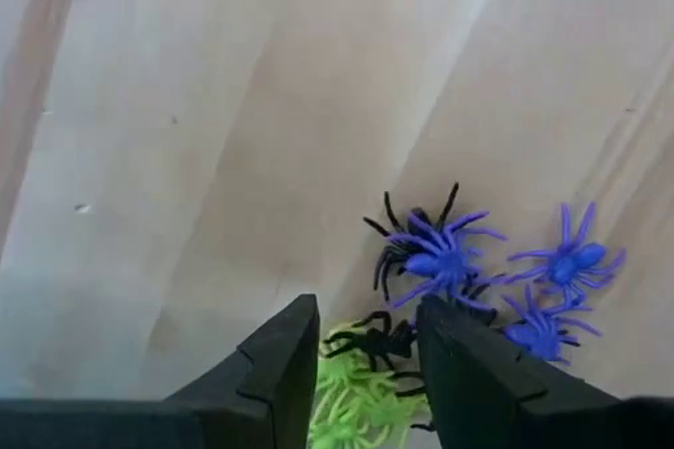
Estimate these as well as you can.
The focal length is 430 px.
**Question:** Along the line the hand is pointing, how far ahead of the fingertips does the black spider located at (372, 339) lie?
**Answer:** 0.010 meters.

